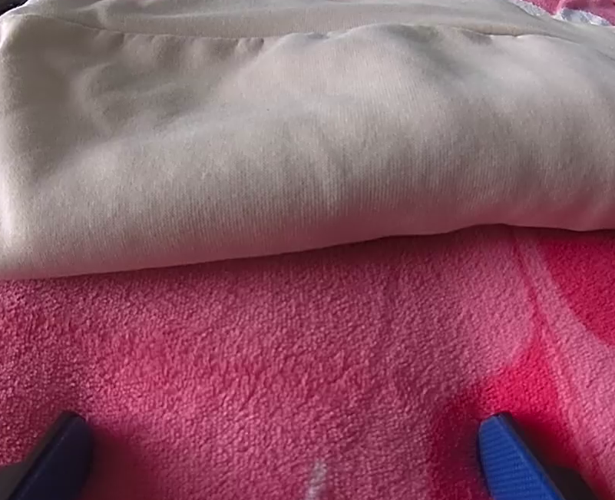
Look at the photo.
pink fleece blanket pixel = x=279, y=358
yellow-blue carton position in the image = Not in the image.
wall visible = No.
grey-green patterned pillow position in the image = No grey-green patterned pillow in this image.
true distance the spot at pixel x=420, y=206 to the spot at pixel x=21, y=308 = 120 millimeters.
